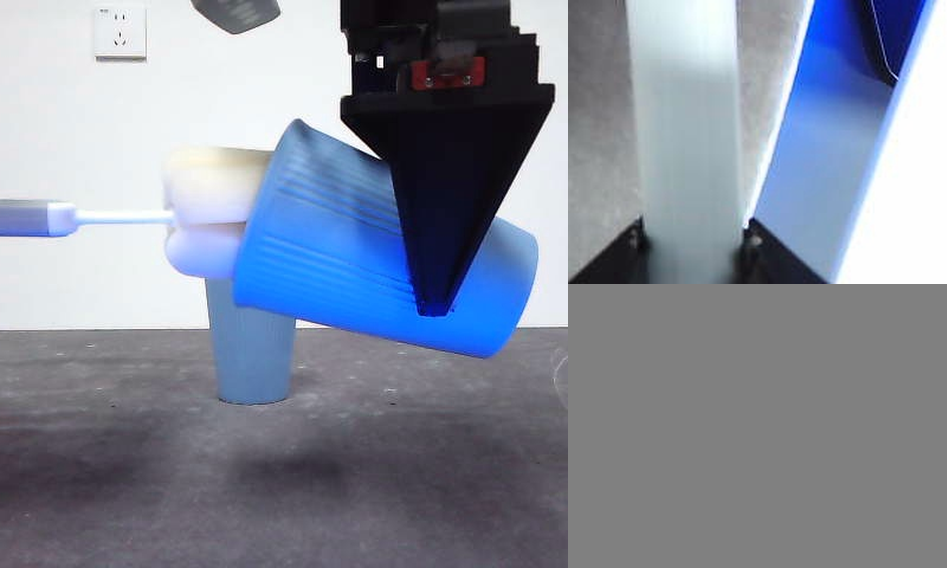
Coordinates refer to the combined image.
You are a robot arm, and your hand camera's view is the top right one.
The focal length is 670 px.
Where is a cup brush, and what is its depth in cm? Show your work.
Position in the image: (685, 47)
Endpoints: (635, 109), (738, 102)
Apparent size = √((738 − 635)² + (109 − 102)²) = 103 px
Real size ≈ 1.8 cm
Distance = focal length × real size / apparent size = 670 × 1.8 / 103 = 11.7 cm
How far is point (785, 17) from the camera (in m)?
0.236
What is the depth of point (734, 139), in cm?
11.6
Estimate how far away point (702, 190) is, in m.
0.115
